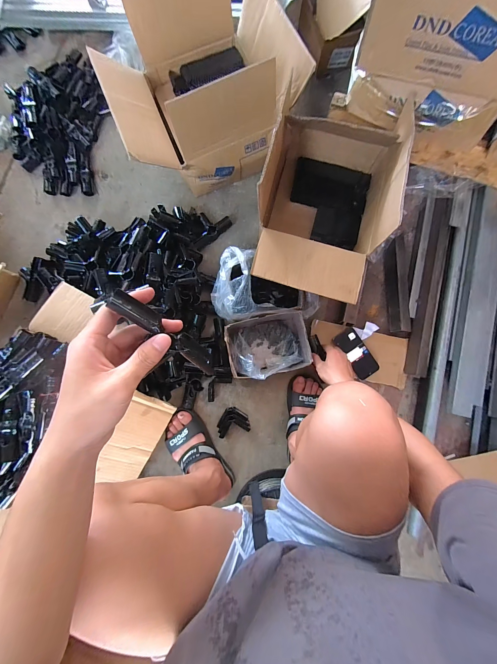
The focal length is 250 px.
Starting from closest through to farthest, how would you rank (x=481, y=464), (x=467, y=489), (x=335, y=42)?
(x=467, y=489) → (x=481, y=464) → (x=335, y=42)

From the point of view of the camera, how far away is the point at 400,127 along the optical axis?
0.57 meters

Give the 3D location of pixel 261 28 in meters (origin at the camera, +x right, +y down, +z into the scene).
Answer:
(0.033, -0.750, 0.619)

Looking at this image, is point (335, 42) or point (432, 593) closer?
point (432, 593)

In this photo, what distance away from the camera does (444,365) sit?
0.66 meters

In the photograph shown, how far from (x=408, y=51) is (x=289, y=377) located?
724 mm

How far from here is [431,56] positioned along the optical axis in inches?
18.56

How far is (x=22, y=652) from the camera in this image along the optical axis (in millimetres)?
200

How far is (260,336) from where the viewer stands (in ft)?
2.36

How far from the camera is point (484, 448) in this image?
68.6 centimetres

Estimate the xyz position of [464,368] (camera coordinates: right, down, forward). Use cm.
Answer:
(55.6, 9.3, 64.3)

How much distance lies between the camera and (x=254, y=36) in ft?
2.12

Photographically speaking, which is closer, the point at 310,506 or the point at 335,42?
the point at 310,506

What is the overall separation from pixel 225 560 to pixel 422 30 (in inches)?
37.65

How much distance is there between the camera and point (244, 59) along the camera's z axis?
708 mm

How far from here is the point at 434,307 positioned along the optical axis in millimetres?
703

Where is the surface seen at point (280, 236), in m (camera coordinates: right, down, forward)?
(0.079, -0.233, 0.613)

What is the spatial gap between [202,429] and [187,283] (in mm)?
395

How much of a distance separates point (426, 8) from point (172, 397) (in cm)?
92.8

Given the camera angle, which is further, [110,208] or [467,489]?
[110,208]

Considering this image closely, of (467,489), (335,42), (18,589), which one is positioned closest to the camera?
(18,589)

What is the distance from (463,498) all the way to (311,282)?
445mm
